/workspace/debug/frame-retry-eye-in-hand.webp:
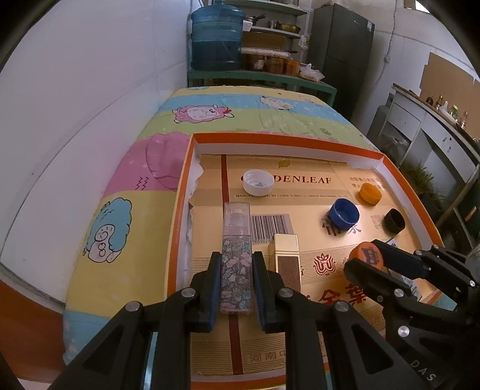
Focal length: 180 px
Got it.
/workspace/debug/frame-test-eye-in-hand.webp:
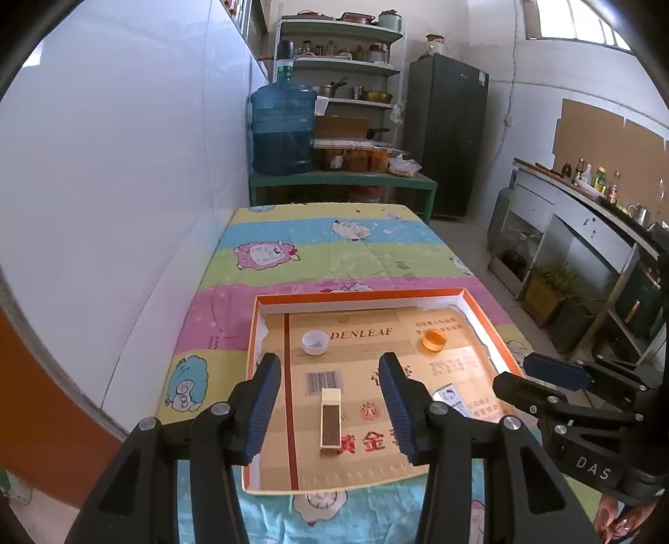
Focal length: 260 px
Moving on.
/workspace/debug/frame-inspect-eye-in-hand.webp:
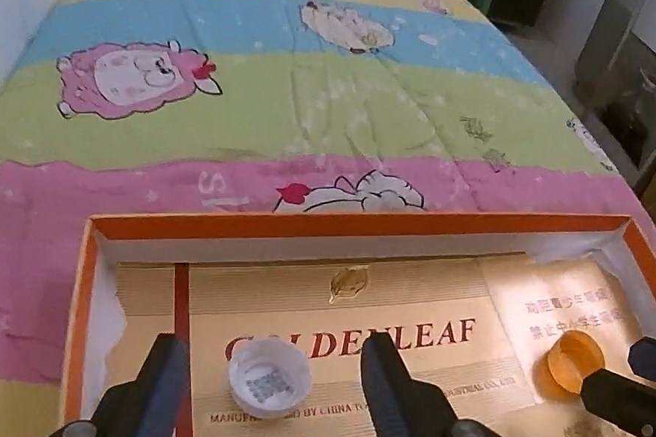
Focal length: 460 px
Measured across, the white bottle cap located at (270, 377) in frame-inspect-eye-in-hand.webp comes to 3.1 centimetres.
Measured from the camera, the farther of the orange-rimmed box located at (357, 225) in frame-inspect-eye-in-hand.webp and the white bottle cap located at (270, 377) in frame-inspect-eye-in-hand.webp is the orange-rimmed box.
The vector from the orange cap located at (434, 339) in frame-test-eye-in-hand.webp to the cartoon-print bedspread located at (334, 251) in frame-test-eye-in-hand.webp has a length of 25.6 centimetres.
